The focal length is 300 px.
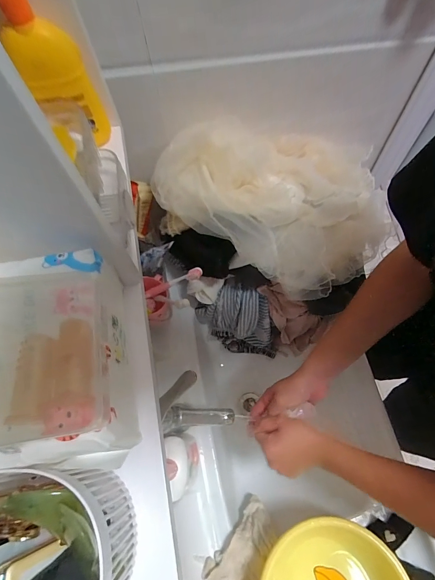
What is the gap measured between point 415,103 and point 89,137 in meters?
0.547

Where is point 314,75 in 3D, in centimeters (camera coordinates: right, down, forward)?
(15.3, -32.2, 49.2)

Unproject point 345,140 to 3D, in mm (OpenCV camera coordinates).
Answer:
(253, -282, 597)

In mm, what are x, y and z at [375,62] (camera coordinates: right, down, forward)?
(248, -343, 486)

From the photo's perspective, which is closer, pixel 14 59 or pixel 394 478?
pixel 14 59

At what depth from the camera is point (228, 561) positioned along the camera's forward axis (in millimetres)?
446

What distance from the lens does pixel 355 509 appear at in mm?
496

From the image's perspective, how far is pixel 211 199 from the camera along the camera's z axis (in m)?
0.484

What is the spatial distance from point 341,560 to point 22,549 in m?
0.525

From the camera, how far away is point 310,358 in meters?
0.467

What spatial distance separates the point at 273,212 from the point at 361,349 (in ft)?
0.870

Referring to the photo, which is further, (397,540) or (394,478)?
(397,540)

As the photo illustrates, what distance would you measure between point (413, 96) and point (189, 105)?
37.9cm

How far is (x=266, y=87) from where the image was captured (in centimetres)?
50.0

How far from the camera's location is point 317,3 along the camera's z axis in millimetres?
414

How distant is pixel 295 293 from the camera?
53.9 centimetres

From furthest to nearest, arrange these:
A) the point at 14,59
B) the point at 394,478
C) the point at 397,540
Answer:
the point at 397,540 → the point at 394,478 → the point at 14,59

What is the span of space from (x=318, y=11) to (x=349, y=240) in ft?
0.984

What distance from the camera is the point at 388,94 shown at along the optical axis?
52.9 cm

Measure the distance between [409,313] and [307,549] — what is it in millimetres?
437

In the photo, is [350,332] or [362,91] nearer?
[350,332]

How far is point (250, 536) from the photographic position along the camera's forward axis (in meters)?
0.470

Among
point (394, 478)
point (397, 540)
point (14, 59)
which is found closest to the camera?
point (14, 59)
